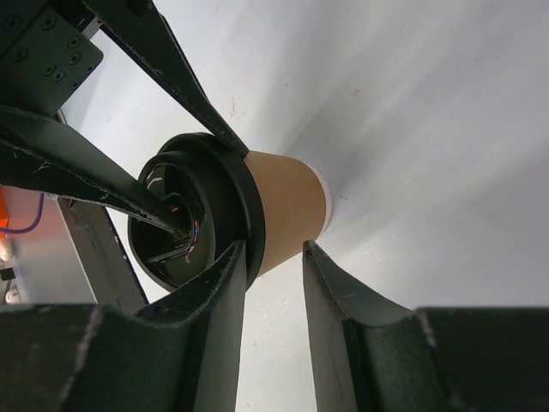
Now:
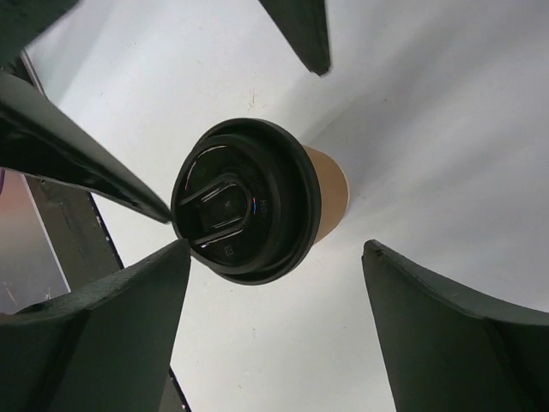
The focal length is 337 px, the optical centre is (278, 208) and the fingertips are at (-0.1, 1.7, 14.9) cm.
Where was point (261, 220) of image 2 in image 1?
[203, 238]
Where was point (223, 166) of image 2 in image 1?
[167, 183]
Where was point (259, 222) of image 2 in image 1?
[202, 241]
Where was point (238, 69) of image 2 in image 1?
[217, 79]
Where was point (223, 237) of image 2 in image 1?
[175, 256]
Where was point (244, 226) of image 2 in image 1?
[192, 244]
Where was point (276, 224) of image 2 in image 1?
[213, 243]
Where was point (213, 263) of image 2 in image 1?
[163, 282]
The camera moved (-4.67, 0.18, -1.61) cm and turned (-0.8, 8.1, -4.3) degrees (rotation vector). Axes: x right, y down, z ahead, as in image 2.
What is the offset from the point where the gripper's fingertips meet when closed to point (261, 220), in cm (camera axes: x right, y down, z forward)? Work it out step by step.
Same point in image 1: (203, 238)
Lens distortion: small
Without the rotation = (203, 238) rotated by (0.8, -8.1, 4.3) degrees = (149, 227)
Disparity in x = 149 − 261 = -112 px
Pixels from centre = 149 − 278 = -129 px
Depth = (focal length × move right − pixels from centre × move ahead) / disparity = (337 × (-4.67) − (-129) × (-1.61)) / (-112) = (-1573.79 − 207.69) / (-112) = -1781.48 / (-112) = 15.9 cm
Right of the camera = (x − centre x) × depth / focal length = (261 − 278) × 15.9 / 337 = -0.8 cm
Down from the camera = (y − centre y) × depth / focal length = (220 − 208) × 15.9 / 337 = 0.6 cm
From the fingertips = (right, down, depth) − fingertips = (-0.8, 0.6, 15.9) − (-0.1, 1.7, 14.9) = (-0.7, -1.1, 1.0) cm
Would closing now pinch that exact spot? maybe
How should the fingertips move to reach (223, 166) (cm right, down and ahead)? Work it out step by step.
Same point in image 1: (167, 183)
Lens distortion: small
Without the rotation = (167, 183) rotated by (0.8, -8.1, 4.3) degrees = (114, 166)
Disparity in x = 114 − 223 = -109 px
Pixels from centre = 114 − 278 = -164 px
Depth = (focal length × move right − pixels from centre × move ahead) / disparity = (337 × (-4.67) − (-164) × (-1.61)) / (-109) = (-1573.79 − 264.04) / (-109) = -1837.83 / (-109) = 16.9 cm
Right of the camera = (x − centre x) × depth / focal length = (223 − 278) × 16.9 / 337 = -2.8 cm
Down from the camera = (y − centre y) × depth / focal length = (166 − 208) × 16.9 / 337 = -2.1 cm
From the fingertips = (right, down, depth) − fingertips = (-2.8, -2.1, 16.9) − (-0.1, 1.7, 14.9) = (-2.7, -3.8, 2.0) cm
Would closing now pinch that exact spot? no
